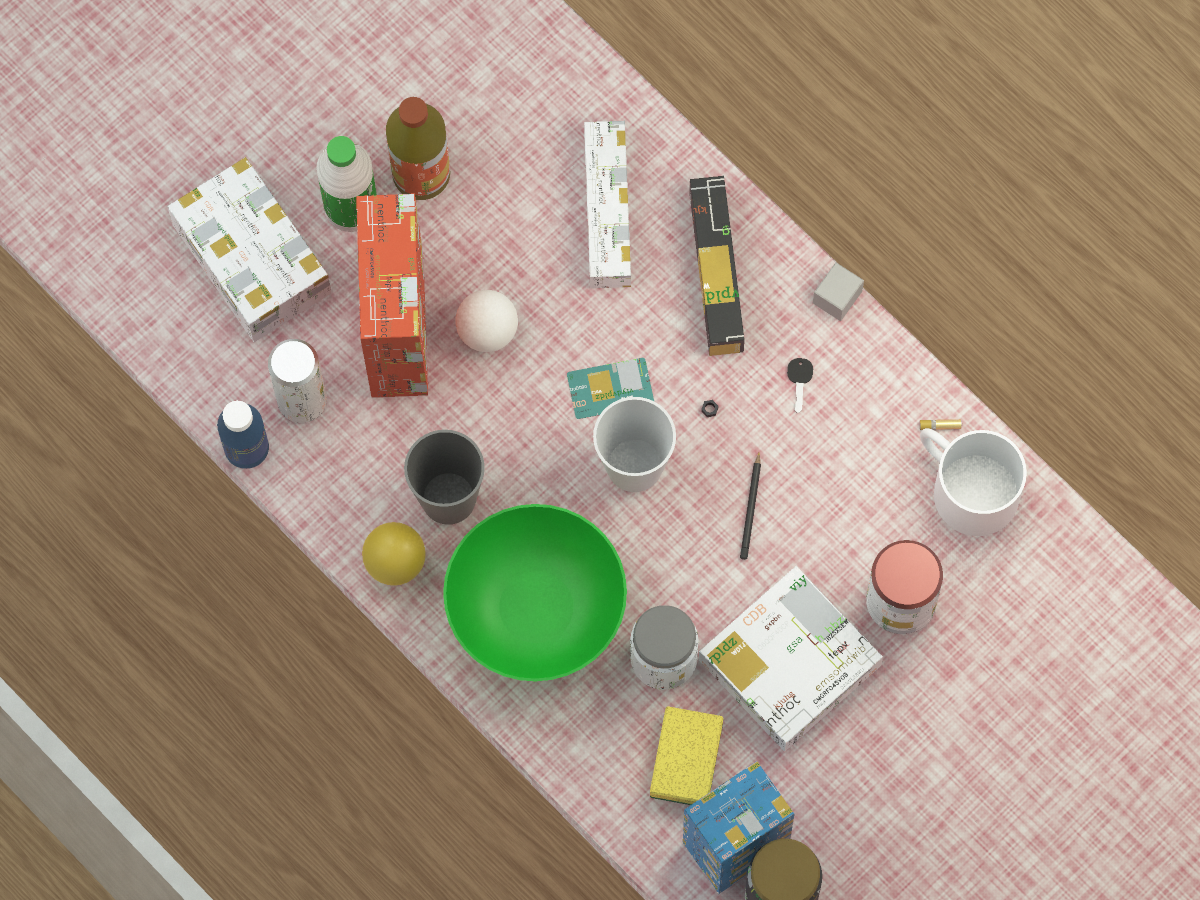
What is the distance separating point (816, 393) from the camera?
470.6 cm

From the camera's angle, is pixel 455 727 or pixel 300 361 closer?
pixel 300 361

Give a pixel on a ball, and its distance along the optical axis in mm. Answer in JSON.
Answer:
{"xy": [393, 553], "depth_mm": 4590}

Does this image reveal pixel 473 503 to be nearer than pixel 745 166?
Yes

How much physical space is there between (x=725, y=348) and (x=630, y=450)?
0.150 metres

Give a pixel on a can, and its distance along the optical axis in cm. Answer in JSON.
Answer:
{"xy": [904, 586], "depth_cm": 453.0}

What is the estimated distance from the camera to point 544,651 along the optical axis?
461.9cm

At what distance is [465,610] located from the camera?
4.612 m

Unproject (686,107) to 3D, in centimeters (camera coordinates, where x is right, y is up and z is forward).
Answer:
(11.0, 43.7, 561.9)

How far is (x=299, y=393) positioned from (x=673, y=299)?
43.0 centimetres

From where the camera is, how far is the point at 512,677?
4.551 metres

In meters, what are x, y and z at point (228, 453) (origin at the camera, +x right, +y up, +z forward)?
(-0.393, -0.004, 4.652)

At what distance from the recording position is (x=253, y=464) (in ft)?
15.346

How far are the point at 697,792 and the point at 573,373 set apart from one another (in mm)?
482

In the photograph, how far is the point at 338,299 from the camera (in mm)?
4741

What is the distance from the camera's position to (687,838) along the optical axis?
4514mm

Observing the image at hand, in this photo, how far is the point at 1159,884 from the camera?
179.08 inches

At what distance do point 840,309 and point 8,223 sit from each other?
906 mm
